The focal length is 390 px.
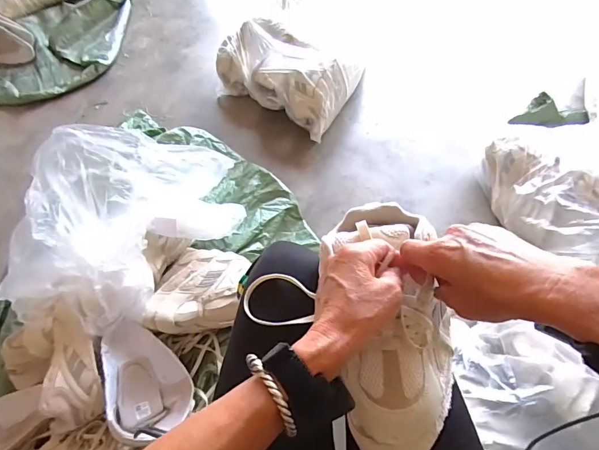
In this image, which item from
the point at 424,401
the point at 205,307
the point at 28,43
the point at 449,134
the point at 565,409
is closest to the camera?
the point at 424,401

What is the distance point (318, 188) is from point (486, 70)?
700 mm

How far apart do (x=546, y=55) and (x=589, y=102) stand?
0.843 ft

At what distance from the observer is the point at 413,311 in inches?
13.94

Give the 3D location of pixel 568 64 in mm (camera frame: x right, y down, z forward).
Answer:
(784, -468, 1137)

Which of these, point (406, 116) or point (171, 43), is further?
point (171, 43)

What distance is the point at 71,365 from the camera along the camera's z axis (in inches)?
27.49

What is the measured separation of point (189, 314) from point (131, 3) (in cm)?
151.3

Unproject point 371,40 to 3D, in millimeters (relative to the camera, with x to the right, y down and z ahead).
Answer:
(240, -612, 1302)

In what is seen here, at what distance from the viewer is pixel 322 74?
3.477 feet

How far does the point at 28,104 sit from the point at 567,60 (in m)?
1.783

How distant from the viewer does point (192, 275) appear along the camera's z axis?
81.1cm

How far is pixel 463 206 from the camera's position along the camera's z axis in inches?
39.43

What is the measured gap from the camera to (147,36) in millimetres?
1545

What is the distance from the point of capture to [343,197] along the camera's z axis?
1024mm

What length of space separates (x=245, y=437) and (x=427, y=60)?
1339mm

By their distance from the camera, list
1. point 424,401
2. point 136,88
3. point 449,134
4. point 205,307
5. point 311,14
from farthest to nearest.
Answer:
point 136,88 → point 311,14 → point 449,134 → point 205,307 → point 424,401

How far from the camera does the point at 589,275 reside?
0.249 meters

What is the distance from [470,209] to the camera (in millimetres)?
993

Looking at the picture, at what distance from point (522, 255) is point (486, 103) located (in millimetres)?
1065

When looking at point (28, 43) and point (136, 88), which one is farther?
point (28, 43)

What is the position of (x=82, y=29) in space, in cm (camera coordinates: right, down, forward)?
(-86.0, -77.4, 155.2)

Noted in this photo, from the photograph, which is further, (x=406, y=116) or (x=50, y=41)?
(x=50, y=41)
